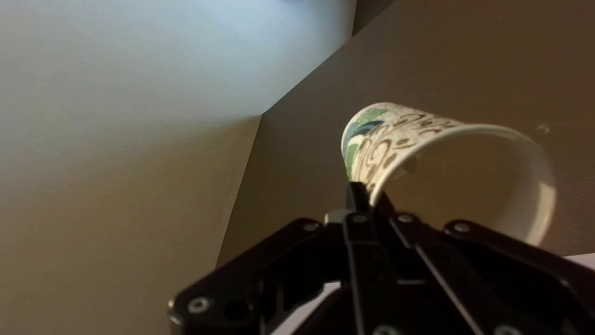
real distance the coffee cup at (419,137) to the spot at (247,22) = 1.58 metres
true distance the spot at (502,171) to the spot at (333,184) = 0.68 metres
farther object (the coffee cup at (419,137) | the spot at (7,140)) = The spot at (7,140)
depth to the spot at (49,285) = 0.89 metres
